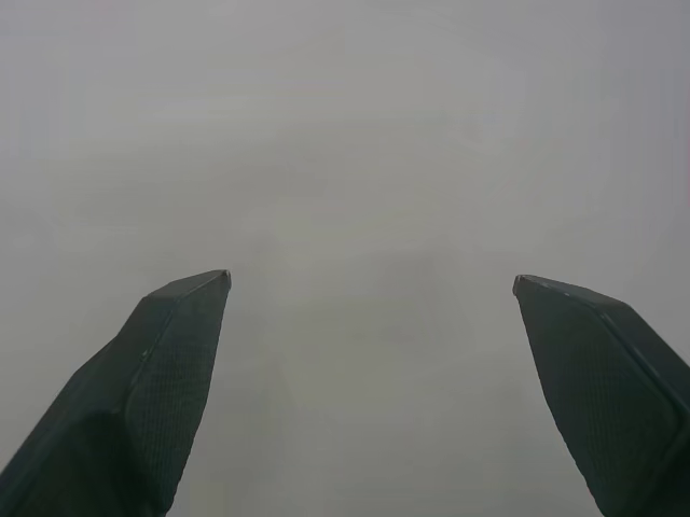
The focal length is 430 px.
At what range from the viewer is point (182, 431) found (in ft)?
0.234

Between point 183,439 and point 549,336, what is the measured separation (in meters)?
0.071

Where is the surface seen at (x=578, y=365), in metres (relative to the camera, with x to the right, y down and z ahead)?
(0.041, 0.018, 0.073)

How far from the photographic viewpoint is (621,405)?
0.207ft

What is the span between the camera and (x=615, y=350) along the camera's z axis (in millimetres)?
66

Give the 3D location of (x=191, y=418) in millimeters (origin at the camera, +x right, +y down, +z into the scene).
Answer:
(-27, 28, 75)

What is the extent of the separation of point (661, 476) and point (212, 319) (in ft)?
0.259

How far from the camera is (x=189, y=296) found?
7.5 cm

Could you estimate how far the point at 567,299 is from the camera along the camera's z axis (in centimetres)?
7.9

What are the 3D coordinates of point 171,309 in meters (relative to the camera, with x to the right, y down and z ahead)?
(-0.028, 0.008, 0.069)

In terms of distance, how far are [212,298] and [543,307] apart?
0.069 metres

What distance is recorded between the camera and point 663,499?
0.189 feet

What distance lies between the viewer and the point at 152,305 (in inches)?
2.79

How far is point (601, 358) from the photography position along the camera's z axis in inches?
2.68

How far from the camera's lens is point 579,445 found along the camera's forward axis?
72 mm
